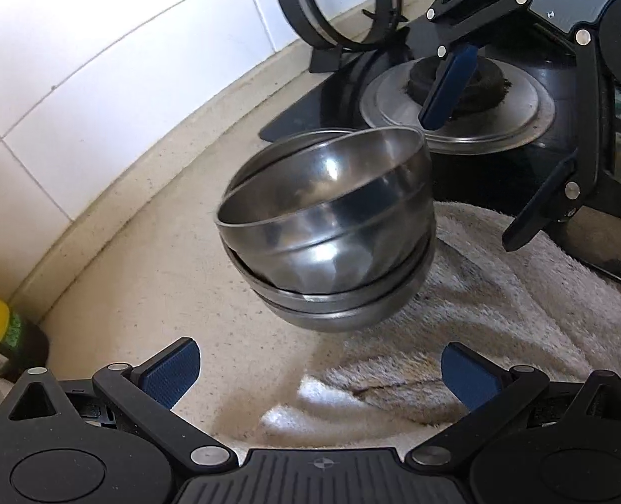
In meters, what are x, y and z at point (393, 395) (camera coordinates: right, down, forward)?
(0.043, 0.075, 0.182)

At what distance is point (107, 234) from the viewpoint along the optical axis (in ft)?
1.17

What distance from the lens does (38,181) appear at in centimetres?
29.2

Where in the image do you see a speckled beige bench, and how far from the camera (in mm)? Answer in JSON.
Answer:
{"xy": [184, 270], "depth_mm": 297}

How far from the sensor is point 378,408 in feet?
0.59

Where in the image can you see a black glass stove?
(545, 167)

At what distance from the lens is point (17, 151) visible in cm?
26.4

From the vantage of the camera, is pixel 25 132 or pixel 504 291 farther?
pixel 25 132

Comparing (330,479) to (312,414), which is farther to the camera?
(312,414)

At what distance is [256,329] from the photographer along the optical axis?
0.797 feet

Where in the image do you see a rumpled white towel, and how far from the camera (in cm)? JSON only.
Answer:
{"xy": [525, 310], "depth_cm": 18.5}

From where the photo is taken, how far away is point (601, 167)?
0.11 meters

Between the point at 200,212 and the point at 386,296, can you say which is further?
the point at 200,212

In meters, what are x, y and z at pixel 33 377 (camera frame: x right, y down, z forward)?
(-0.076, 0.034, 0.077)

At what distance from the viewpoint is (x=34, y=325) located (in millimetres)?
291

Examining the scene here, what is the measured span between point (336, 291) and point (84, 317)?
0.884ft

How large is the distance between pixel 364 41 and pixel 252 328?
404 millimetres

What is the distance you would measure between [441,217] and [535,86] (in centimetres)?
20.8

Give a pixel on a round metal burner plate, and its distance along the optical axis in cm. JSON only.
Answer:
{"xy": [469, 104], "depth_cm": 29.1}

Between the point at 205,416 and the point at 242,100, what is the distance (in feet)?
1.15

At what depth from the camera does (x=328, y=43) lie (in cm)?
40.8
